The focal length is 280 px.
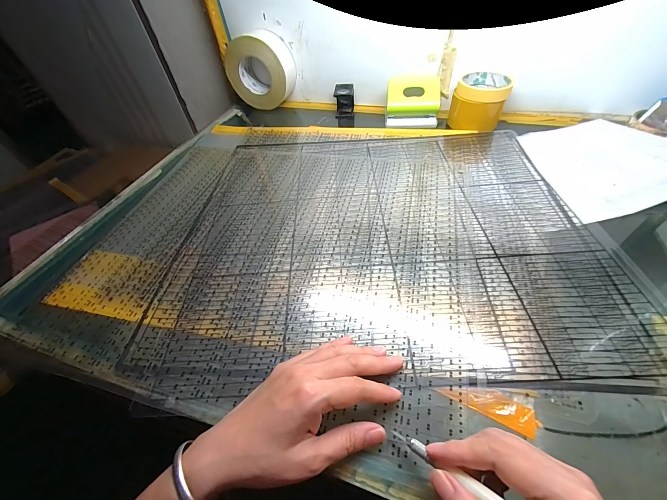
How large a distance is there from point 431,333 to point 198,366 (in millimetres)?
229

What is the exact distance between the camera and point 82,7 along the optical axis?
2.585 ft

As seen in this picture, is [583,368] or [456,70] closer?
[583,368]

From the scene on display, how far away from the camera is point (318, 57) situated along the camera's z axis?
60.5 centimetres

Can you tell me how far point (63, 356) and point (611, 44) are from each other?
3.015 feet

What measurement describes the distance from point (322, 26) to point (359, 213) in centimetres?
43.3

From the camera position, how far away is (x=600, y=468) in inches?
13.15

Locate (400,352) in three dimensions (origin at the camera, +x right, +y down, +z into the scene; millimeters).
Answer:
(63, 97, 266)

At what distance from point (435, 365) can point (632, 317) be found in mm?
204

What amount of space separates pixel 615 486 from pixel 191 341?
50.5 cm

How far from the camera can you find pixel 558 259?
1.058 ft

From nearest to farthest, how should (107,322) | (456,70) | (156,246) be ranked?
(107,322)
(156,246)
(456,70)

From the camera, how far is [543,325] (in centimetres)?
27.2

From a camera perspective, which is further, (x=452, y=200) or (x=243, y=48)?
(x=243, y=48)

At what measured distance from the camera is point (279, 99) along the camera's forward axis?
2.112ft

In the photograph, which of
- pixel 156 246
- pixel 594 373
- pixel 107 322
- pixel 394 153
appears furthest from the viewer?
pixel 394 153

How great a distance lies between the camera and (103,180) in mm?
978

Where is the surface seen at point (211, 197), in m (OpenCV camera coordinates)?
(-0.198, -0.086, 0.459)

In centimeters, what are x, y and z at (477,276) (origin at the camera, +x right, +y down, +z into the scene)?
(16.1, 3.0, 31.4)

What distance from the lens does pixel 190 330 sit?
0.302 meters

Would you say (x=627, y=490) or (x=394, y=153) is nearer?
(x=627, y=490)

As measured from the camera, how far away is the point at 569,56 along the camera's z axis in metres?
0.514

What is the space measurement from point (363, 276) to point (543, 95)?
556 mm
